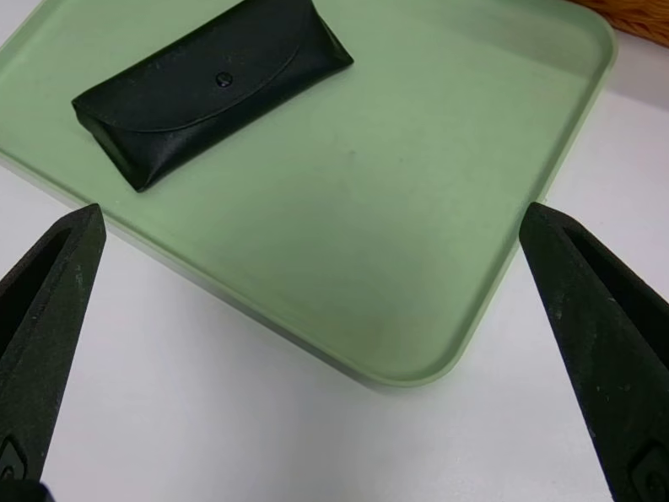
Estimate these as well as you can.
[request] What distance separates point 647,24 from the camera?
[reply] 0.354 metres.
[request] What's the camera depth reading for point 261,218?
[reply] 0.330 metres.
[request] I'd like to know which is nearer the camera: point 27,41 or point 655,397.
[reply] Point 655,397.
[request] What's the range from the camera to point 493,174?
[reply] 0.334 metres.
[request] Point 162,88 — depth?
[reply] 0.322 metres.
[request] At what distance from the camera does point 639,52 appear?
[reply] 0.363 metres.
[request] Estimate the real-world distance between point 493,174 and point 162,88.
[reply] 0.205 metres.
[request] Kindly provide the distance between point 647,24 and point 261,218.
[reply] 0.262 metres.
